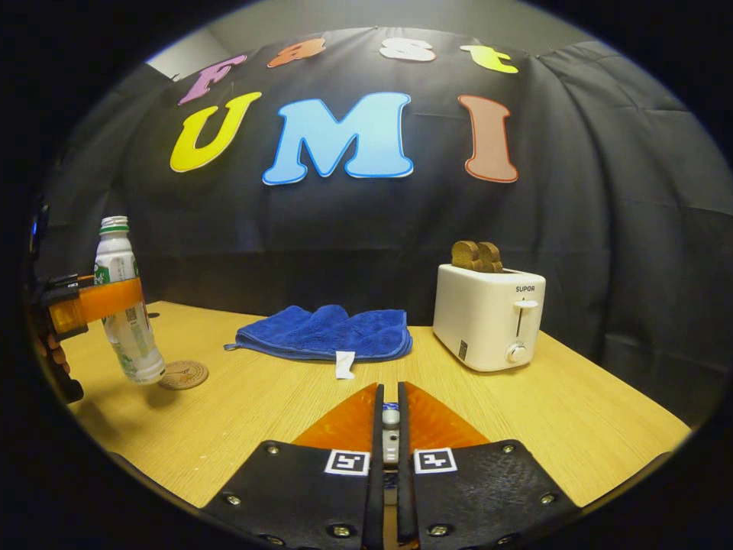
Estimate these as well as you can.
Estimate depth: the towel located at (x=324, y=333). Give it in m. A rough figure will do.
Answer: 0.39 m.
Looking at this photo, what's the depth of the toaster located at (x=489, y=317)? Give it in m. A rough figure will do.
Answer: 0.29 m.
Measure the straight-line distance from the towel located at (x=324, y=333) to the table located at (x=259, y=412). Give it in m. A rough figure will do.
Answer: 0.20 m.
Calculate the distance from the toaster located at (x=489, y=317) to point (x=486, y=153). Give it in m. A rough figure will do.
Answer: 0.45 m.
